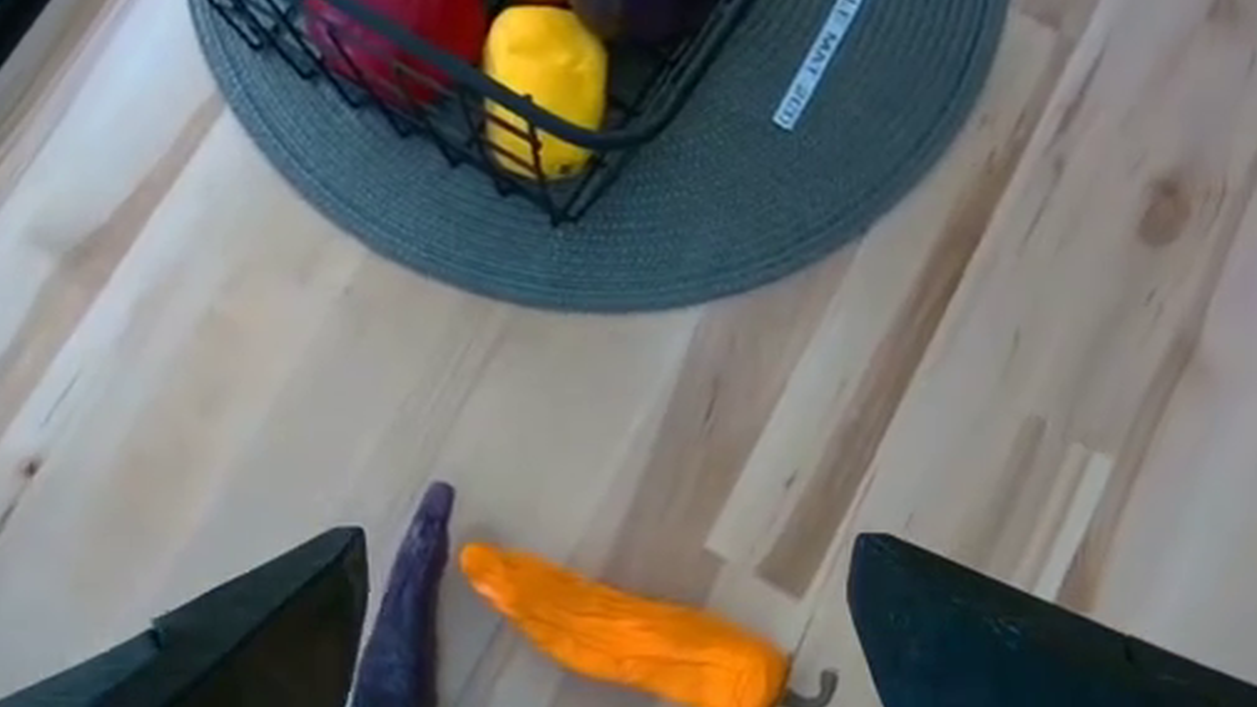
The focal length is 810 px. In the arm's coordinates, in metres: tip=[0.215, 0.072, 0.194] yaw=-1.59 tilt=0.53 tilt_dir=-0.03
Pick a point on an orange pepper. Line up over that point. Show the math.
Orange pepper: at (621, 633)
Spot straight below the gripper: (579, 578)
Offset right in the picture ~ 0.014 m
Offset up in the picture ~ -0.019 m
Picture right, in the arm's axes = (cos(yaw), sin(yaw)) = (cos(-1.59), sin(-1.59)) = (-0.019, -1.000)
Picture up, in the arm's axes = (-sin(yaw), cos(yaw)) = (1.000, -0.019)
Move = offset right * picture right + offset up * picture up = 0.014 * (-0.019, -1.000) + (-0.019) * (1.000, -0.019) = (-0.019, -0.014) m
Goal = tip + move = (0.215, 0.072) + (-0.019, -0.014) = (0.196, 0.058) m
Distance to move = sqrt((-0.019)**2 + (-0.014)**2) = 0.024 m
Lined up before the move (within 0.02 m)? 0.024 >= 0.02, so no
